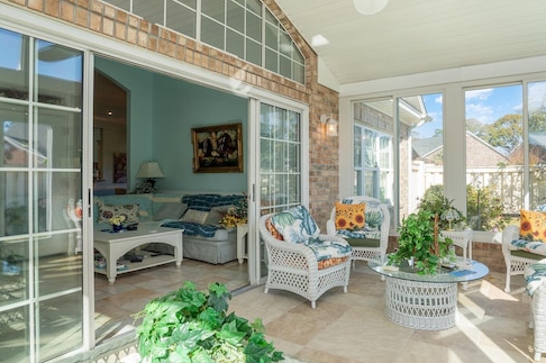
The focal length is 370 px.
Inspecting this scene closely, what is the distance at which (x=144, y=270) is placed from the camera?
4982 millimetres

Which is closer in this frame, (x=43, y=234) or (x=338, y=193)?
(x=43, y=234)

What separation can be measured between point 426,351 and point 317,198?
2771mm

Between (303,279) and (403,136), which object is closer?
(303,279)

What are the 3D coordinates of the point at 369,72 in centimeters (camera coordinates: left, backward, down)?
(-136, -515, -153)

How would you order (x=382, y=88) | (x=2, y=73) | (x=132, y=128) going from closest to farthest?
1. (x=2, y=73)
2. (x=382, y=88)
3. (x=132, y=128)

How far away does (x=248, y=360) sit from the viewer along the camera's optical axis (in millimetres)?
1351

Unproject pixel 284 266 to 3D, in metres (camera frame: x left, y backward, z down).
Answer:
(-0.12, -3.70, 0.84)

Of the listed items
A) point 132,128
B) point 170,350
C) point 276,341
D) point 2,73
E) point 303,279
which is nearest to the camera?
point 170,350

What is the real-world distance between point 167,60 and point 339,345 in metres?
2.59

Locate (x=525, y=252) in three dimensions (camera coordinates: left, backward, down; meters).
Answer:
(-2.54, -3.59, 0.71)

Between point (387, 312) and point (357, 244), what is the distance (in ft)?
4.46

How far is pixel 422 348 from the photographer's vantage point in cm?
256

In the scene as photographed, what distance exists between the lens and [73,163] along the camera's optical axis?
2.58 meters

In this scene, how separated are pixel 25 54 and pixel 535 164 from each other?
5060 millimetres

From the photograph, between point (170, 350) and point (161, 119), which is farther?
point (161, 119)

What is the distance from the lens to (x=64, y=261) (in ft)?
8.35

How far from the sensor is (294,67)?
15.6 feet

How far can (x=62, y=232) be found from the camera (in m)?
2.54

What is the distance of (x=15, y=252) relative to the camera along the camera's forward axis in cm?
232

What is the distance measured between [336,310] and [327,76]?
3.28 m

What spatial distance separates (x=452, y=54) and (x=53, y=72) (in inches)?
164

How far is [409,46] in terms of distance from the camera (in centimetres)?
444
